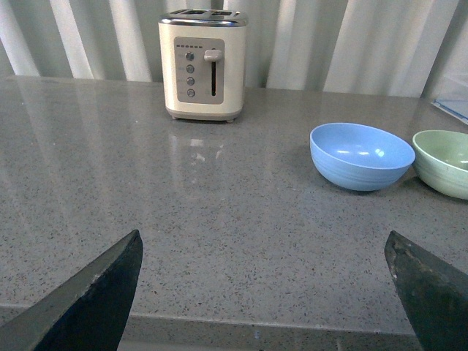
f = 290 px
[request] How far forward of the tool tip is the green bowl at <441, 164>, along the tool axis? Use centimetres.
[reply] 24 cm.
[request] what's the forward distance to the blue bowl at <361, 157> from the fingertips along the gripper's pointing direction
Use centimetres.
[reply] 32 cm.
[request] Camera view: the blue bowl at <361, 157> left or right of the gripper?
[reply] Right.
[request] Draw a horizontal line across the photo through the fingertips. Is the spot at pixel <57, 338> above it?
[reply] No.
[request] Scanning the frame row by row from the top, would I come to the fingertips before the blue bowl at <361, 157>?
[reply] No.
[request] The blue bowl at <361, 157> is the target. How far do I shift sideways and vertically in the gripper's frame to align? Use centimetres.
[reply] Right: 18 cm and down: 12 cm.
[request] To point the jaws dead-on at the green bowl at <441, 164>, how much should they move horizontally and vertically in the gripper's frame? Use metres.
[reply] Right: 0.24 m and down: 0.09 m.
